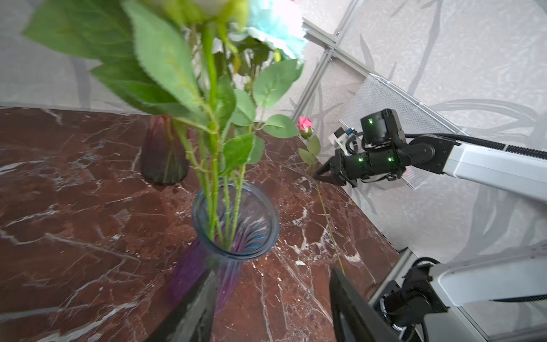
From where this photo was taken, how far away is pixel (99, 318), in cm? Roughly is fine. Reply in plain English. Relative to the camera, pixel (99, 318) sits at a depth of 27 cm.
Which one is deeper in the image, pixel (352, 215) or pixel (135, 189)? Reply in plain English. In terms of distance to the camera, between pixel (135, 189) and pixel (352, 215) the larger belongs to pixel (352, 215).
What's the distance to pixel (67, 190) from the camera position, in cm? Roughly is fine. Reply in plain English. The distance between the camera and pixel (67, 190) comes out to 36 cm.
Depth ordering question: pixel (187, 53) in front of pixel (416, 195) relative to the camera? Yes.
